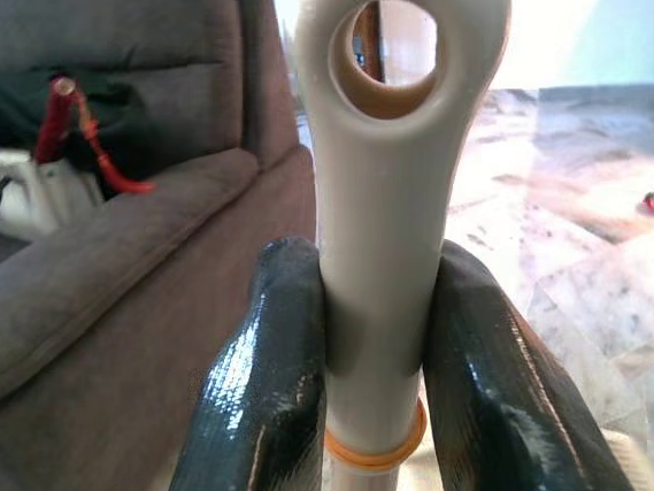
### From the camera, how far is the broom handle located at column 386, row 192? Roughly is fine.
In camera coordinates, the broom handle located at column 386, row 192 has a depth of 7 centimetres.

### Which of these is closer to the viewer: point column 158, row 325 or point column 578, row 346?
Of point column 578, row 346 and point column 158, row 325, the one nearer the lens is point column 158, row 325.

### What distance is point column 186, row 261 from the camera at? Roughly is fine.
The camera depth at point column 186, row 261 is 83 centimetres.

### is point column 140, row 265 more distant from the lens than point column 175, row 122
no

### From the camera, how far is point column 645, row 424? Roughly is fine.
From the lens, point column 645, row 424 is about 88 centimetres away.

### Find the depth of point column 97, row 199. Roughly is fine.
The image puts point column 97, row 199 at a depth of 93 centimetres.

